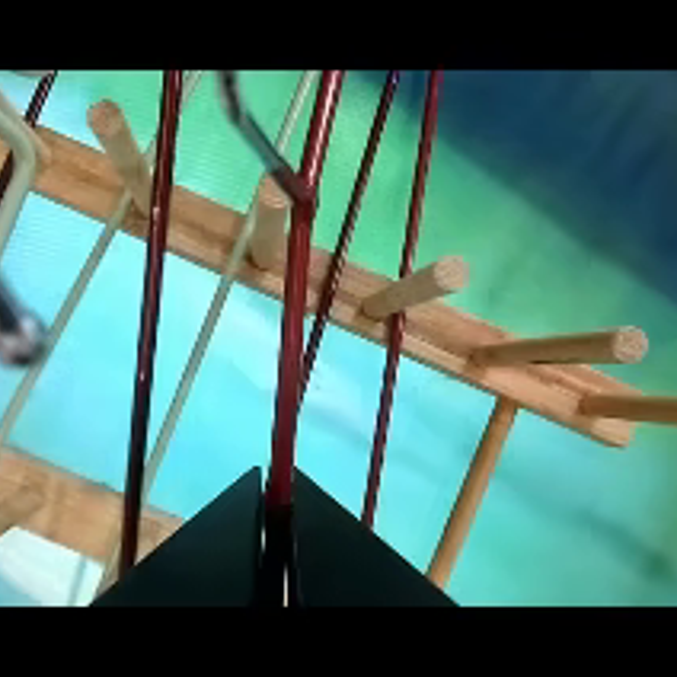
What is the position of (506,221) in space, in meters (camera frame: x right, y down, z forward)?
(0.061, -0.042, 0.280)

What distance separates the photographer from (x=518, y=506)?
27.5 centimetres

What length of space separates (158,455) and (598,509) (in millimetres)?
158

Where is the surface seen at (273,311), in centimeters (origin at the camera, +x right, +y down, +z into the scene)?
(-2.3, -1.0, 27.1)

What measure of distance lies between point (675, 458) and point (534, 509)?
2.13 inches

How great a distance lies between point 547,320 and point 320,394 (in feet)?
0.282

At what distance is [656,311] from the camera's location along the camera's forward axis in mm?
282

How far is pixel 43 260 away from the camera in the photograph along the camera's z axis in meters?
0.268

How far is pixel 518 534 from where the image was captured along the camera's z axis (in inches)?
10.81

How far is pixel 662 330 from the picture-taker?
0.282 metres

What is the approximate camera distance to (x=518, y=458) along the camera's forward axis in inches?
10.87

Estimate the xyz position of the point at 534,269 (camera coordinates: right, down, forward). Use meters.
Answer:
(0.071, -0.025, 0.280)

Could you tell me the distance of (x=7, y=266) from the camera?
0.877 feet

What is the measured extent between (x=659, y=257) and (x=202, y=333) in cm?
16.7

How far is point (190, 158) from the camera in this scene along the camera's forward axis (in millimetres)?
273

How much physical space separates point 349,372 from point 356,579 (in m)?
0.175

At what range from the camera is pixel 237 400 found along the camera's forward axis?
26.9 centimetres

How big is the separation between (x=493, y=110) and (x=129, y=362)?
16.0cm
